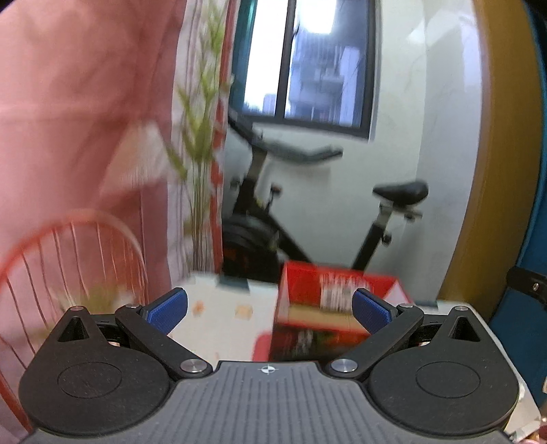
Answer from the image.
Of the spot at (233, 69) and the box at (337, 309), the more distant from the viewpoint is the spot at (233, 69).
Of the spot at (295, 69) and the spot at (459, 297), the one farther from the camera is the spot at (295, 69).
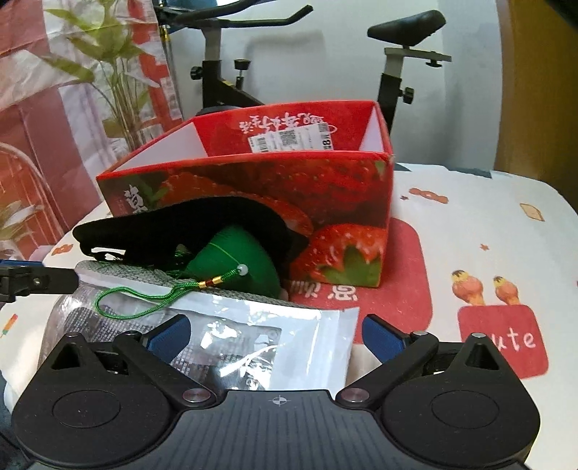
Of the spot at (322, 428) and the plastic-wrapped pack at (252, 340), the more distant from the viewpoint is the plastic-wrapped pack at (252, 340).
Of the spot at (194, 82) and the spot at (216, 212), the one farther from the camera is the spot at (194, 82).
